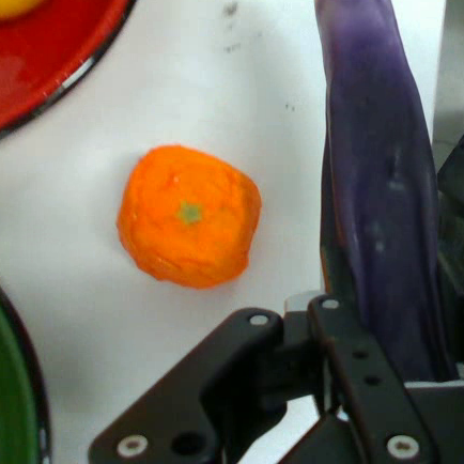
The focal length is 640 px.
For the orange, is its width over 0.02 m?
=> Yes
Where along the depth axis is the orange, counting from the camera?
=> Around 0.258 m
